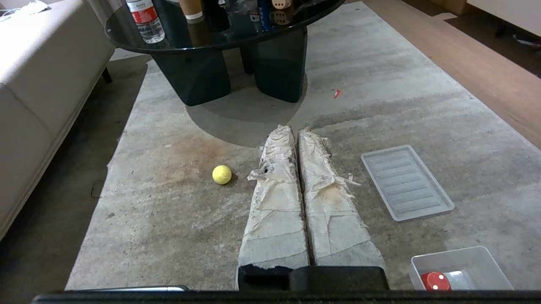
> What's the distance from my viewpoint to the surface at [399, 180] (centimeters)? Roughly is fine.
88 cm.
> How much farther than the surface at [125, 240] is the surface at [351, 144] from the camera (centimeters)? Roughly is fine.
15 cm.
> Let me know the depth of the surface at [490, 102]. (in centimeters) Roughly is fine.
108 cm.
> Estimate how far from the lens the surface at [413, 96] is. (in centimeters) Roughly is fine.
117 cm.
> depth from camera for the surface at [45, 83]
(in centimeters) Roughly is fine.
99 cm.
